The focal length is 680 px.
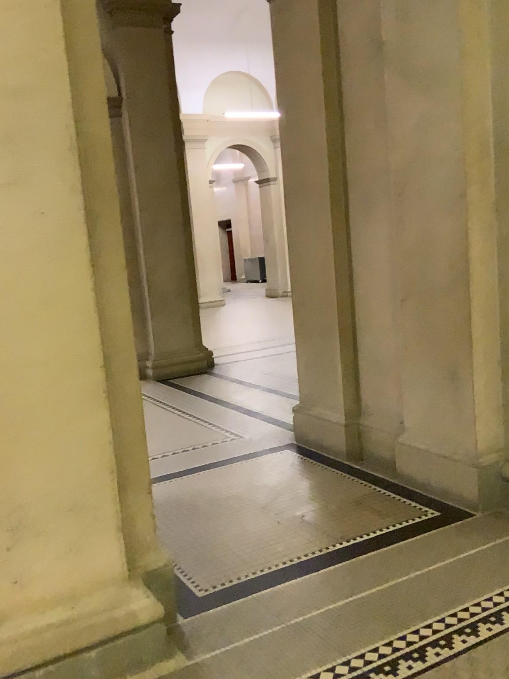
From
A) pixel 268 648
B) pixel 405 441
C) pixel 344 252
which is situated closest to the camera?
pixel 268 648

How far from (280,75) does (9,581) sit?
140 inches

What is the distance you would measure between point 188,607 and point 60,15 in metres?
2.23

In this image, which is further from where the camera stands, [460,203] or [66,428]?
[460,203]

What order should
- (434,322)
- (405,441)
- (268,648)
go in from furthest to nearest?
(405,441)
(434,322)
(268,648)

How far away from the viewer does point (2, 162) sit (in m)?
2.09

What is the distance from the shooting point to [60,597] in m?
2.29

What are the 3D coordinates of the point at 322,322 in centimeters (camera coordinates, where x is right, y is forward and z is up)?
(44, 442, 11)

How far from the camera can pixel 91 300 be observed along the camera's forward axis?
2.30 metres

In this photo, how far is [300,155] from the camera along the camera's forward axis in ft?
14.6

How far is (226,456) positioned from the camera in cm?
458

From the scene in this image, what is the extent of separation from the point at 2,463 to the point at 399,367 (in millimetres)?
2468

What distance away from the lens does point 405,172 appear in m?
3.66

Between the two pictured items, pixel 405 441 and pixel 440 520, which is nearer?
pixel 440 520

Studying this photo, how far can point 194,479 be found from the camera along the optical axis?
4.20 metres

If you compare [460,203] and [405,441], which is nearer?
[460,203]

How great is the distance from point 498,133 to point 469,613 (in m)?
2.19

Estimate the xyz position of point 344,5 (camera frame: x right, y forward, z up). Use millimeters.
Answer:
(530, 3996, 1956)

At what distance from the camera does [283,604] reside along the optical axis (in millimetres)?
2704

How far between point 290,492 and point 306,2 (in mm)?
2969

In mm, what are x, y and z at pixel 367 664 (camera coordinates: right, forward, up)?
(376, 2279, -1086)

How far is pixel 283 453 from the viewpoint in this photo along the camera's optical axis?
462 centimetres

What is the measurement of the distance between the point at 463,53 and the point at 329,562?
7.97 feet
